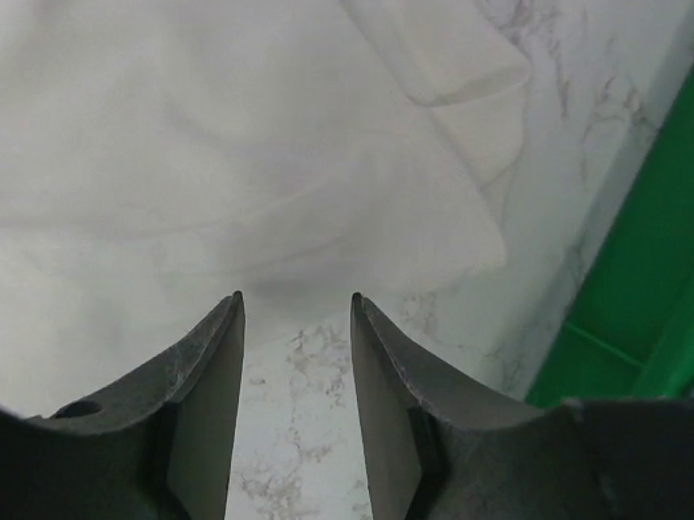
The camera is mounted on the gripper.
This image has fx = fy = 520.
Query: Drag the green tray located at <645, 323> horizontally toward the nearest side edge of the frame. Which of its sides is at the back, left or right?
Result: left
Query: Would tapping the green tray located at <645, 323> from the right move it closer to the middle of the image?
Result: yes
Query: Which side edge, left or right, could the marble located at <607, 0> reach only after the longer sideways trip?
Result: left
